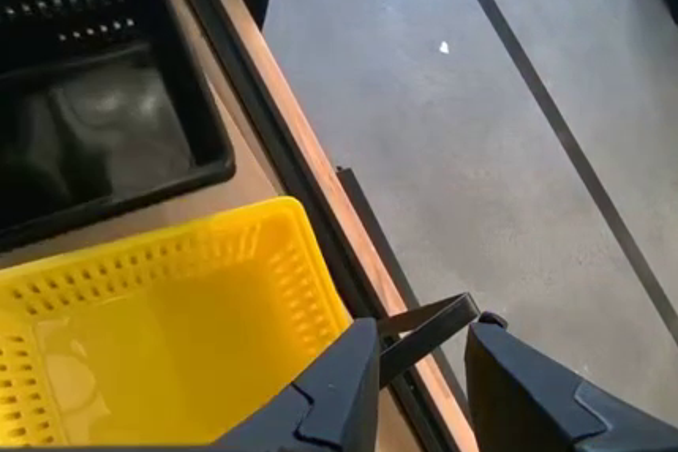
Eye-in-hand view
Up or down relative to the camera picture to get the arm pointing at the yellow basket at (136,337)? Down.
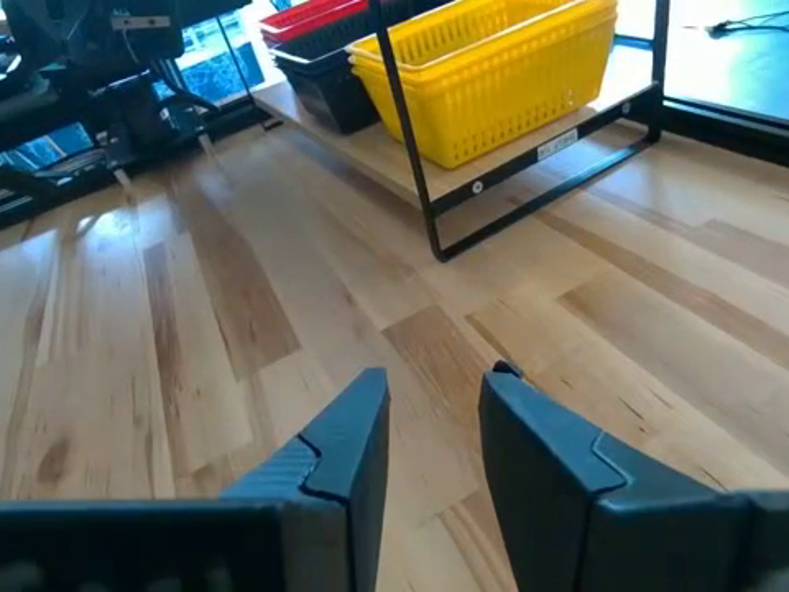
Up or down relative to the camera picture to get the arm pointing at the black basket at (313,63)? Up.
